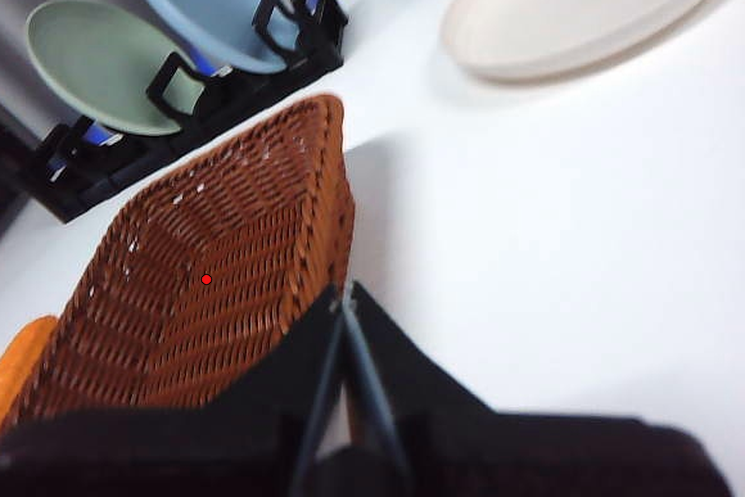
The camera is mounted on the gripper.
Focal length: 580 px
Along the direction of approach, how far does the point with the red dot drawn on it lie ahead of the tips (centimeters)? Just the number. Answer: 24.4
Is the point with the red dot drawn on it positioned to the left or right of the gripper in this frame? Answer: left
